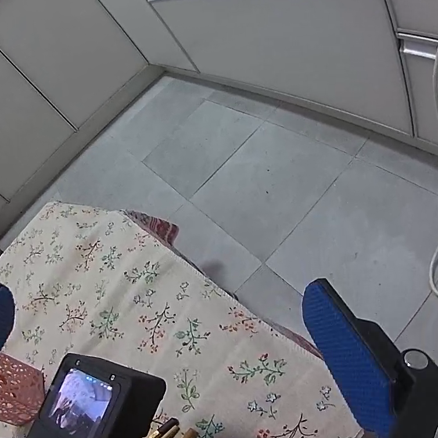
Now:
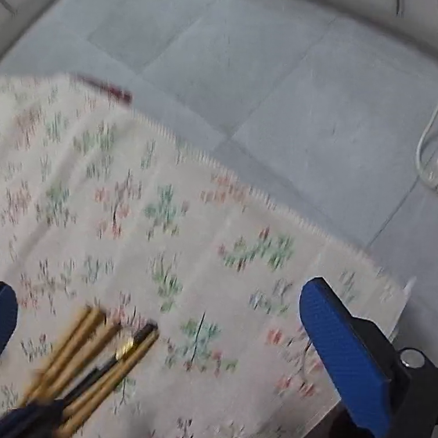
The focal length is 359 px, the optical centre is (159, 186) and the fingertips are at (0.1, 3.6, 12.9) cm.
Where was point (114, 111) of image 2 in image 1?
[159, 251]
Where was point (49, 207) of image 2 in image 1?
[102, 324]
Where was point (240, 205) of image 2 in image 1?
[249, 333]
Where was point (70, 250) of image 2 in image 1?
[116, 359]
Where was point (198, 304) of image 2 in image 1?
[210, 408]
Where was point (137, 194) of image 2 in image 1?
[171, 321]
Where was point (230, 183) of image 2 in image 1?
[243, 316]
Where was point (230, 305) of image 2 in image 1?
[233, 409]
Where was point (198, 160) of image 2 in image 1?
[221, 296]
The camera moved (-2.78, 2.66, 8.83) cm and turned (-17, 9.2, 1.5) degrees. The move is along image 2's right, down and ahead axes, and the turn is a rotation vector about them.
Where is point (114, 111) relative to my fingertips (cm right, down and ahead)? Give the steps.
Match in image 1: (159, 251)
Lens distortion: too large to triangulate
Depth ~ 36.7 cm
Right of the camera ~ -4.7 cm
Down from the camera ~ -7.8 cm
Offset = (right, down, depth) - fingertips = (-4.7, -7.8, 36.7) - (0.1, 3.6, 12.9) = (-4.8, -11.4, 23.8) cm
Between the fingers? no
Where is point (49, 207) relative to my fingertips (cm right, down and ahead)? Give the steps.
Match in image 1: (102, 324)
Lens distortion: too large to triangulate
Depth ~ 36.4 cm
Right of the camera ~ -11.5 cm
Down from the camera ~ 2.2 cm
Offset = (right, down, depth) - fingertips = (-11.5, 2.2, 36.4) - (0.1, 3.6, 12.9) = (-11.6, -1.4, 23.5) cm
Between the fingers? no
